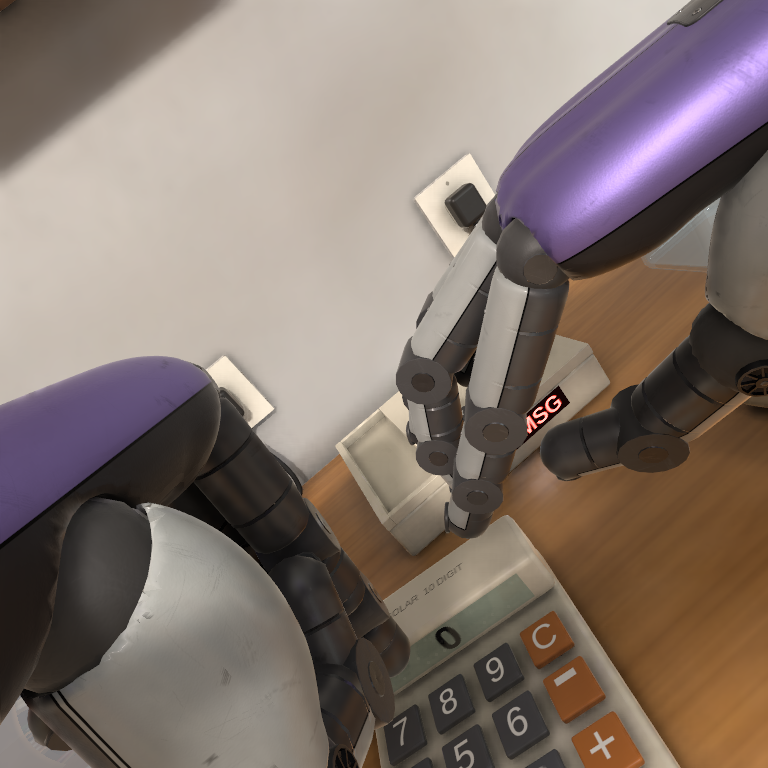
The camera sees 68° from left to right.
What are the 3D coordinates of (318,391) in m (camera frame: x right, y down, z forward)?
(-0.078, 0.009, 0.678)

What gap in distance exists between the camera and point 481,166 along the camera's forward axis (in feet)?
2.195

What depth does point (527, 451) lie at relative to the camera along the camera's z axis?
1.535 feet

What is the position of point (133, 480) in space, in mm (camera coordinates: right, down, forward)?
(-60, 23, 137)

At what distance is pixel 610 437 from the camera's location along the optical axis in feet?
0.840

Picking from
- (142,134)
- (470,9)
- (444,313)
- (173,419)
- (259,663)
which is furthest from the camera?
(470,9)

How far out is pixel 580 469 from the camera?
0.268m

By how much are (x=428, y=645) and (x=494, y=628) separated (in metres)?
0.041

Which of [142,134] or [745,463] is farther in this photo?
[142,134]

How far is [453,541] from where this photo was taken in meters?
0.448

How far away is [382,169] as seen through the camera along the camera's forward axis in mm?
637

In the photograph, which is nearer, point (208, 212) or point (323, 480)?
point (208, 212)

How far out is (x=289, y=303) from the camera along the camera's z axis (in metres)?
0.643

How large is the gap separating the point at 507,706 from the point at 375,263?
0.485 metres

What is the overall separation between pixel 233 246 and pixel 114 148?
14.3cm

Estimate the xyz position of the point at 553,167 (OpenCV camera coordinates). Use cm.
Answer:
(5.8, -7.4, 19.5)

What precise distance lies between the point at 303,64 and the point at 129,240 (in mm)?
255

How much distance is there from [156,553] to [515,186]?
176 millimetres

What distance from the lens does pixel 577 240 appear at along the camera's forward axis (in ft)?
0.621

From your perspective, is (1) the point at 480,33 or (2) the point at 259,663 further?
(1) the point at 480,33

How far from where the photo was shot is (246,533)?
0.225 meters

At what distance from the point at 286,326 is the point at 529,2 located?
45.5cm

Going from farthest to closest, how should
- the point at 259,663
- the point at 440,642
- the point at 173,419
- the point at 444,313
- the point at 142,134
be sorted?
the point at 142,134, the point at 440,642, the point at 444,313, the point at 173,419, the point at 259,663
